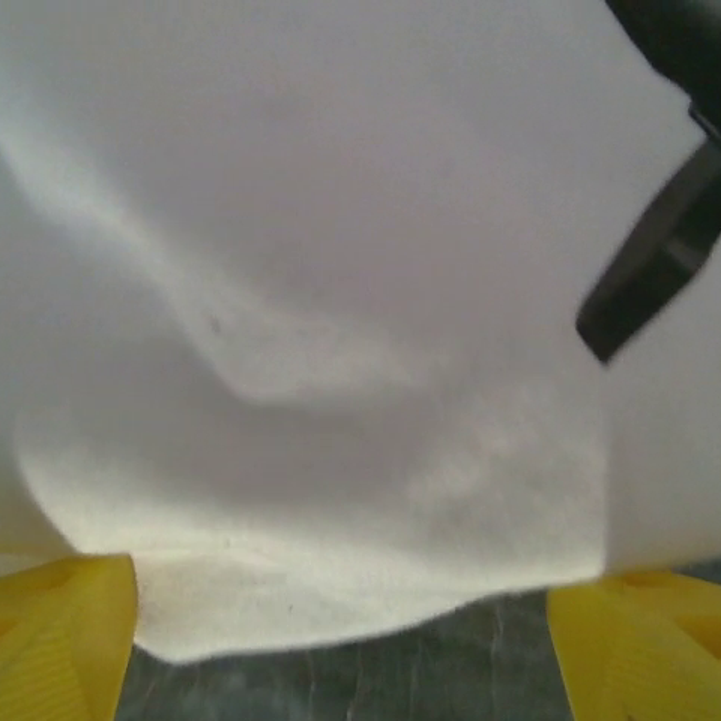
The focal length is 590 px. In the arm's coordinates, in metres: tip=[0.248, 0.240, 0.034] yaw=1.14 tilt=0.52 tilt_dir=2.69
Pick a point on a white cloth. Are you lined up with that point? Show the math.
White cloth: pixel (290, 436)
Going straight down, the gripper lands at: (342, 565)
Error right in the picture ≈ -0.008 m
Error up in the picture ≈ 0.023 m
Picture right, in the arm's axes = (cos(yaw), sin(yaw)) = (cos(1.14), sin(1.14)) = (0.418, 0.909)
Picture up, in the arm's axes = (-sin(yaw), cos(yaw)) = (-0.909, 0.418)
Move = error right * picture right + error up * picture up = -0.008 * (0.418, 0.909) + 0.023 * (-0.909, 0.418) = (-0.024, 0.002) m
Goal = tip + move = (0.248, 0.240) + (-0.024, 0.002) = (0.224, 0.242) m
Length of the move = sqrt((-0.024)^2 + 0.002^2) = 0.024 m
Lined up (within 0.02 m)? 0.024 >= 0.02, so no
